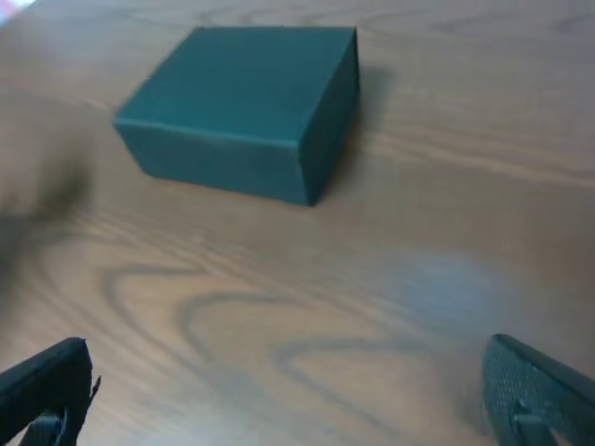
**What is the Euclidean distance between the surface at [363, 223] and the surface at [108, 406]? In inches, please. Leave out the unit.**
10.4

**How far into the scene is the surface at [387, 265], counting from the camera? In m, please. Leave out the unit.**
0.343

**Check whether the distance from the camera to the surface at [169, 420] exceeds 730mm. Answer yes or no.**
no

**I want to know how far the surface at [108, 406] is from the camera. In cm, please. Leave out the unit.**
31.2

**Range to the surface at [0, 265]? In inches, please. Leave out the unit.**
16.6

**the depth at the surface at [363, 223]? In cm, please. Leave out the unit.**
37.3

